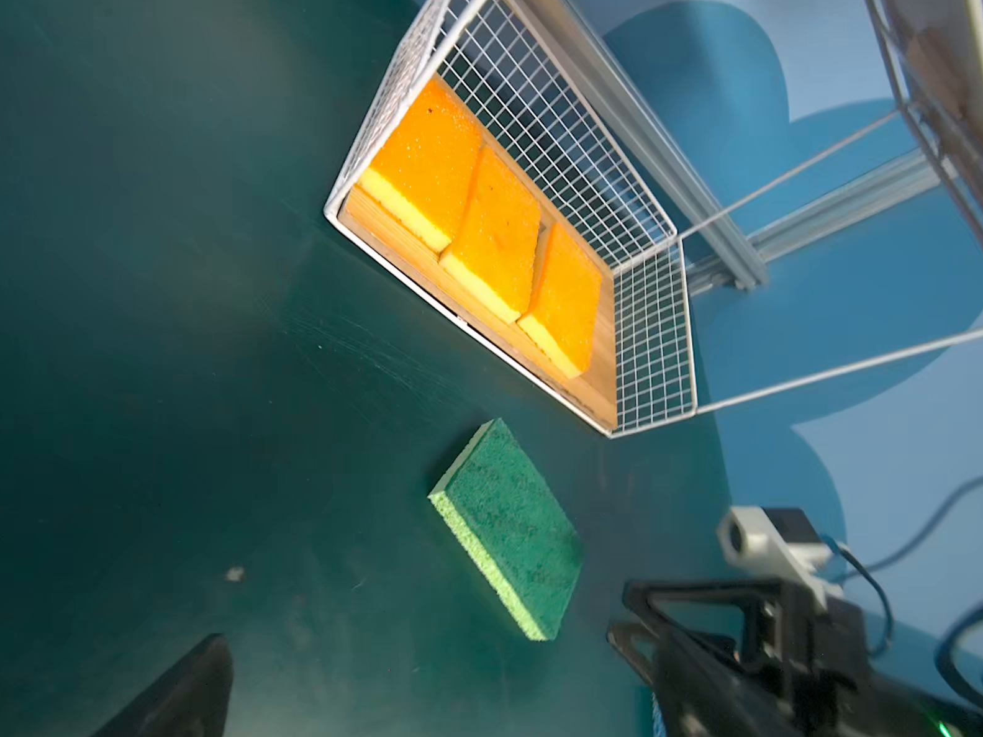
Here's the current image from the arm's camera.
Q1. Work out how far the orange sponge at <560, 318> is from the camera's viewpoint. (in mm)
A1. Along the camera's viewing axis, the orange sponge at <560, 318> is 315 millimetres out.

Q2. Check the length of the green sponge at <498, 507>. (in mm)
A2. In the real world, the longest dimension of the green sponge at <498, 507> is about 116 millimetres.

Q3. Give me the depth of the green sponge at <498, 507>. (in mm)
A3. The green sponge at <498, 507> appears at a camera distance of 245 millimetres.

